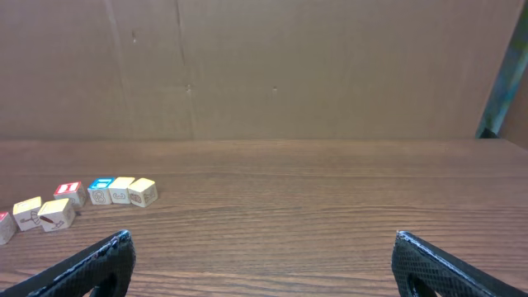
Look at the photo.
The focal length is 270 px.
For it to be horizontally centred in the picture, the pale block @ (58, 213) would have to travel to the right.
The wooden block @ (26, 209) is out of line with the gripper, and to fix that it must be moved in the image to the right.
